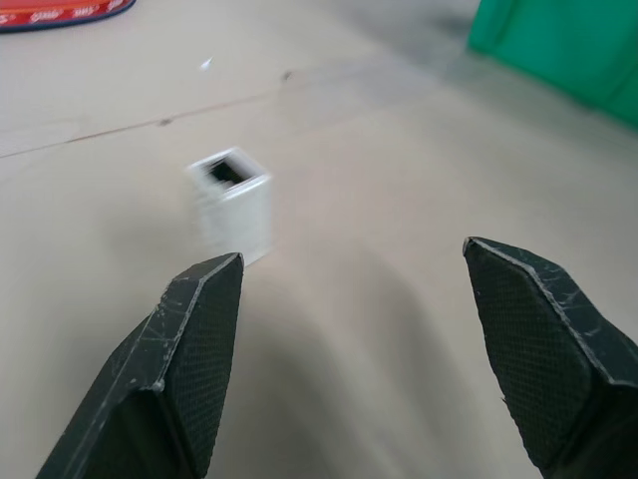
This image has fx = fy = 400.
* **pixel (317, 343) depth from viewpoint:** 0.12 metres.
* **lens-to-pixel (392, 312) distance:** 0.13 metres.
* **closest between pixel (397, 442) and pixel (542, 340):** Pixel (542, 340).
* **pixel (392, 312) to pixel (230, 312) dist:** 0.06 metres.
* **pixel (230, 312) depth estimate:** 0.09 metres.
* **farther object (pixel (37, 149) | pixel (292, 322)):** Pixel (37, 149).
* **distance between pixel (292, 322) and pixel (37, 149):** 0.15 metres.
